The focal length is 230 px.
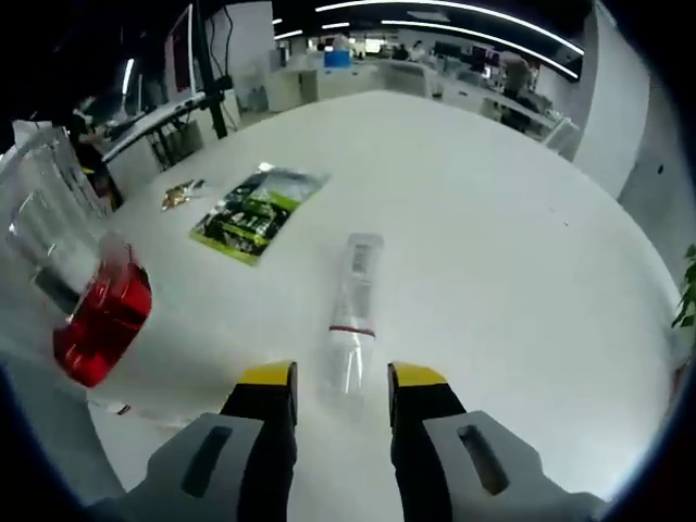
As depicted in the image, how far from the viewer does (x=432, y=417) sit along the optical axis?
6.1cm

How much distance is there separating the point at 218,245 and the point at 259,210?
6.2cm

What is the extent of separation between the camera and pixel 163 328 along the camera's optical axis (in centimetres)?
15.6

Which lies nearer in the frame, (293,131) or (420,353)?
(420,353)

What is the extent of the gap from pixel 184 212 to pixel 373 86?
2267mm

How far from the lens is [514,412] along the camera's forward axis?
10.6 cm

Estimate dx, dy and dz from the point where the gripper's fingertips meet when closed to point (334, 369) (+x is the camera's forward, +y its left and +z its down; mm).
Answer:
(2, 17, 9)

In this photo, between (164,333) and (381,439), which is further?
(164,333)

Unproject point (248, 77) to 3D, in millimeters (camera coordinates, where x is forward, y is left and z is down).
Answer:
(2550, 1516, -2929)

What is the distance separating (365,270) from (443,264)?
3.26 inches

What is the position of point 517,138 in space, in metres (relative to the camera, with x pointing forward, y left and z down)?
(0.485, -0.533, -0.382)

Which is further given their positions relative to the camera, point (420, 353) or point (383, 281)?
point (383, 281)

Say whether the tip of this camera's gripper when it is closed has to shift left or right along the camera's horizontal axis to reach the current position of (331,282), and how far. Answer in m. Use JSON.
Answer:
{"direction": "left", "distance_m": 0.022}

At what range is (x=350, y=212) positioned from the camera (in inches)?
9.45

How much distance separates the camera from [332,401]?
128mm

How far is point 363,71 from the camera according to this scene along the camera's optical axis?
1.698 m

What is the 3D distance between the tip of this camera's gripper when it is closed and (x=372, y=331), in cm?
1.6

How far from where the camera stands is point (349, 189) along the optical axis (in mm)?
268

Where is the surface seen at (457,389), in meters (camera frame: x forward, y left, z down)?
(0.127, -0.077, 0.087)

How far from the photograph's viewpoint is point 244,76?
8.215ft

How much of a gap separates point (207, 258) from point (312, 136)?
312 mm

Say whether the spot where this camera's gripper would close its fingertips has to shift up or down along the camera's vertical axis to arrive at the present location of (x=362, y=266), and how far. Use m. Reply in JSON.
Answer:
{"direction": "up", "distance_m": 0.052}

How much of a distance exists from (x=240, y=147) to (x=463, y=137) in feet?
1.576

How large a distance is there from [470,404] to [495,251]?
0.503ft

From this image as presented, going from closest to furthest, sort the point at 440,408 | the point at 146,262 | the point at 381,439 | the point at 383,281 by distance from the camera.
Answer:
1. the point at 440,408
2. the point at 381,439
3. the point at 383,281
4. the point at 146,262

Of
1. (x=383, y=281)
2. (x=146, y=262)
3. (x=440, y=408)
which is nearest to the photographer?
(x=440, y=408)

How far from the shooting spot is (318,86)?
216.9 centimetres
